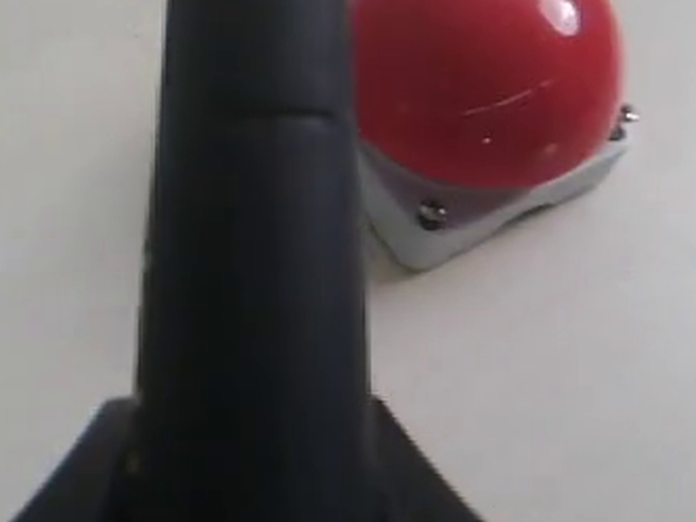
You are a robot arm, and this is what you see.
(1) Point to a red button. Format: JSON
Solution: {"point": [483, 51]}
